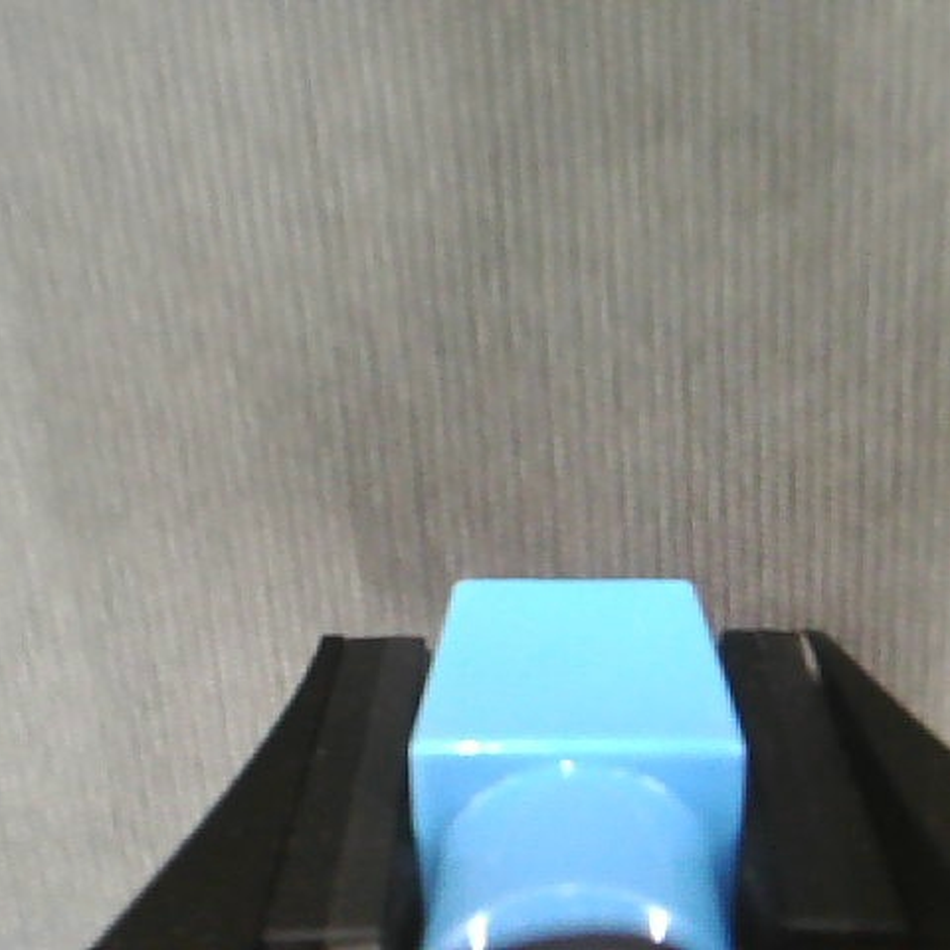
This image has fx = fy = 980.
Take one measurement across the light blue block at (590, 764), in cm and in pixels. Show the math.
True size ≈ 2.8 cm
Edges: (410, 764), (747, 764)
Apparent size = 747 − 410 = 337 px
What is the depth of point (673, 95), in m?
0.124
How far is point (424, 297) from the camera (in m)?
0.132
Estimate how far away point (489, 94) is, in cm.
12.5
